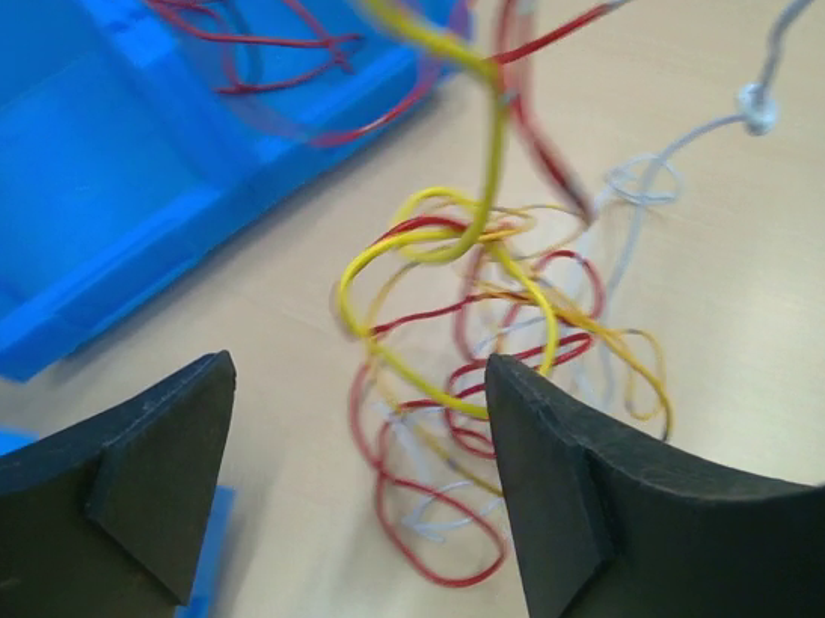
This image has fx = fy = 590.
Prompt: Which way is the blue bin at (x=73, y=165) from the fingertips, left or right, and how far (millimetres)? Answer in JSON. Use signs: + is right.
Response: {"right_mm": -194}

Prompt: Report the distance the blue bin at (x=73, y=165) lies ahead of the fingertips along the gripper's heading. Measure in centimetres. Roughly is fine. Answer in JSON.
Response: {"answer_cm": 23}

